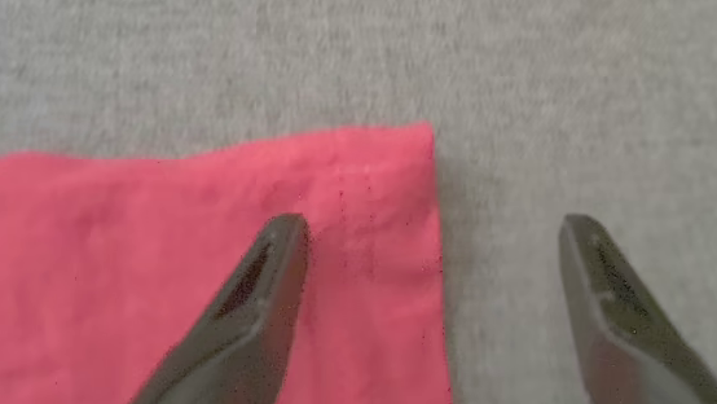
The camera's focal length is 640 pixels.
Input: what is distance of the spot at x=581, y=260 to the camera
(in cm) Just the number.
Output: 9.5
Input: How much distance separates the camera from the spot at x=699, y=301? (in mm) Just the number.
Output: 115
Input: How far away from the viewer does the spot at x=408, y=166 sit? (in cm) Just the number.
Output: 11.6
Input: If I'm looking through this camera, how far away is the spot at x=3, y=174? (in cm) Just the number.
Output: 12.0
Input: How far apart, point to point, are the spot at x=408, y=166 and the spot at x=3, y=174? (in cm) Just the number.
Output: 7.3
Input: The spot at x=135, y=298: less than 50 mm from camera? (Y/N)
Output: N
